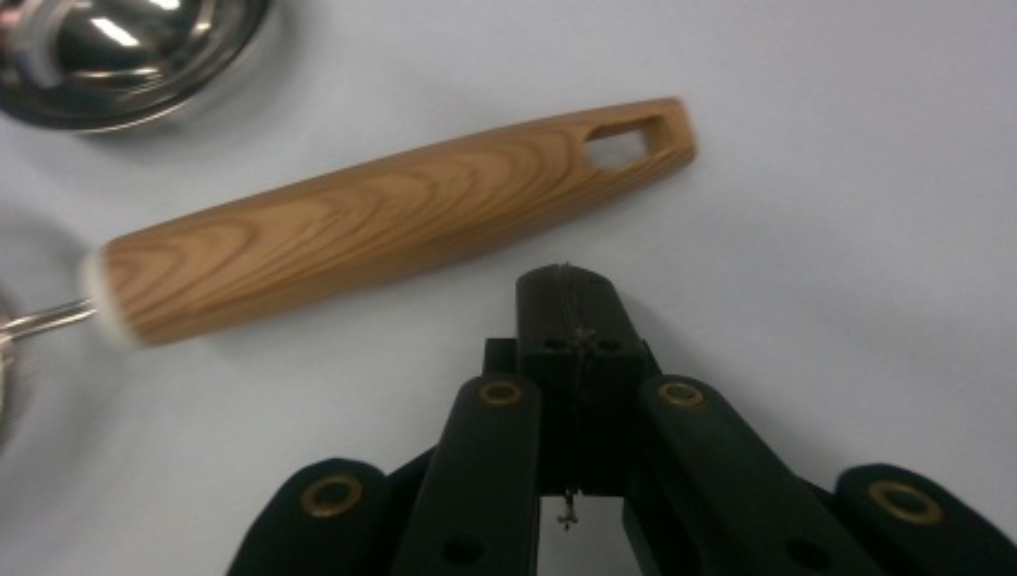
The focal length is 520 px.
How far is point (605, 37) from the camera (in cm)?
14.0
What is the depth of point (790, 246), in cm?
12.3
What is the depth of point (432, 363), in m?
0.114
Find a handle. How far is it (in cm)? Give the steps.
Location: (389, 217)
Endpoints: (96, 304), (687, 130)
Size in the image = sqrt((687 - 96)^2 + (304 - 130)^2) = 616 px
Actual size: about 11.9 cm
Depth = focal length * actual size / size in the image = 520 * 11.9 / 616 = 10.0 cm
